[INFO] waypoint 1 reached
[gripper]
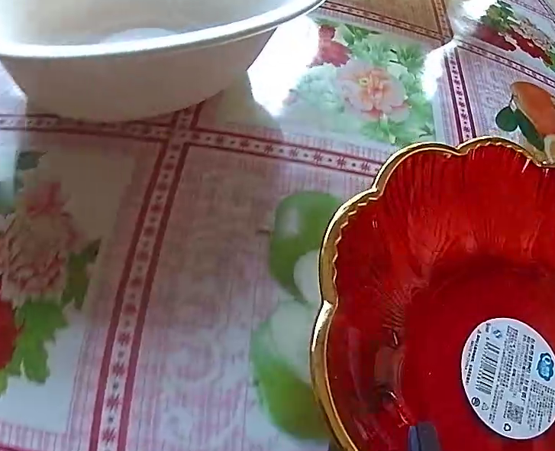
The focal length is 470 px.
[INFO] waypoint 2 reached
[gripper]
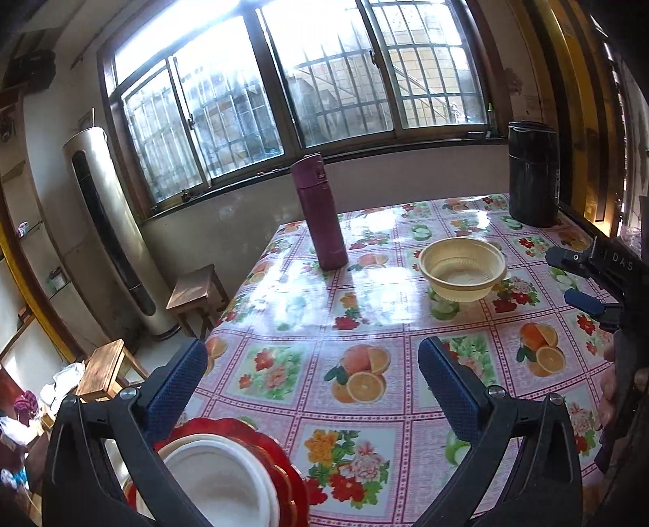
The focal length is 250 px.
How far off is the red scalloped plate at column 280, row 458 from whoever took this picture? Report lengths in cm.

About 17 cm

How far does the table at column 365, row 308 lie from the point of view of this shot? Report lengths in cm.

About 38 cm

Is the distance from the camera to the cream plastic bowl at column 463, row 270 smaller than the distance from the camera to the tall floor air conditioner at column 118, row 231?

Yes

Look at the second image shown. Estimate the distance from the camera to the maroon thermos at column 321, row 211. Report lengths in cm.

About 45 cm

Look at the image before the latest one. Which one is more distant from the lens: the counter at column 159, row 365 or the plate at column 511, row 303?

The plate

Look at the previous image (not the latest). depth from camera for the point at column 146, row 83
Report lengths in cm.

About 14 cm

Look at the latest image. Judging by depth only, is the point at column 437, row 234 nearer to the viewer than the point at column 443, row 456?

No

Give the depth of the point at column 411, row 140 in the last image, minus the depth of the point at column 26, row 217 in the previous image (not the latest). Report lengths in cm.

102 cm

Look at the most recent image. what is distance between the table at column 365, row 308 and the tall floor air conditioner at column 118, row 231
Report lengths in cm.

About 174 cm

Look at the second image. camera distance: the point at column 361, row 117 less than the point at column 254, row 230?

Yes

